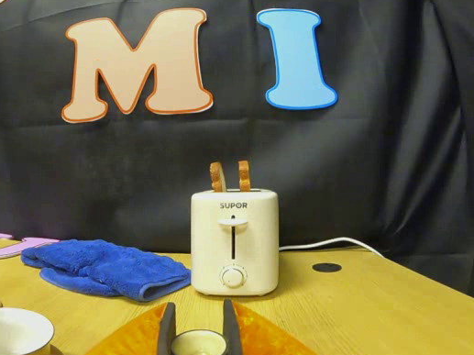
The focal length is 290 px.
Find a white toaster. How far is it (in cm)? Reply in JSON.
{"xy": [233, 215], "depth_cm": 38.3}
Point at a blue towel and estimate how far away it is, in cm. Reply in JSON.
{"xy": [94, 268], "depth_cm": 44.6}
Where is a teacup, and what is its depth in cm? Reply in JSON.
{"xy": [1, 334], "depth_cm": 15.5}
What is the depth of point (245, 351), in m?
0.092
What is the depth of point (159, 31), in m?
0.643
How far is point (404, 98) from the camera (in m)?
0.534
